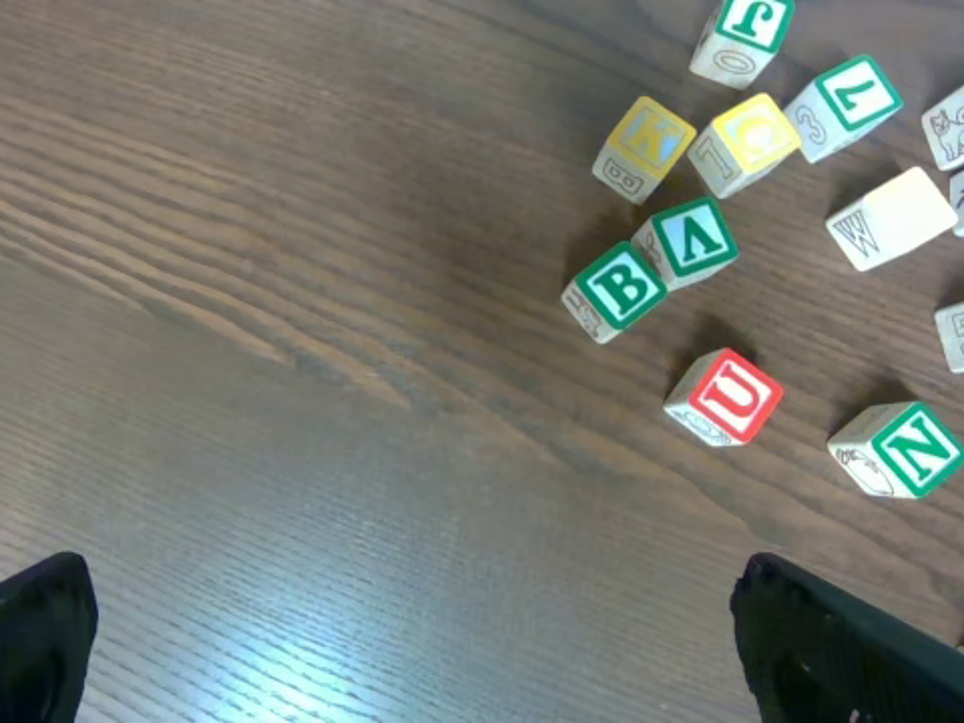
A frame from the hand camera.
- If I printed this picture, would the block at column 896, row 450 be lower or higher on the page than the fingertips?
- The block at column 896, row 450 is higher in the picture.
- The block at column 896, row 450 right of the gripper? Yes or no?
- Yes.
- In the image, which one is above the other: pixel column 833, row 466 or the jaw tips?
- In the image, pixel column 833, row 466 is above the jaw tips.
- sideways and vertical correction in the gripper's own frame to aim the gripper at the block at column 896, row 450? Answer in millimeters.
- It's 200 millimeters to the right and 76 millimeters down.
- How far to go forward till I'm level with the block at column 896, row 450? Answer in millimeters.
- Roughly 151 millimeters ahead of the tips.
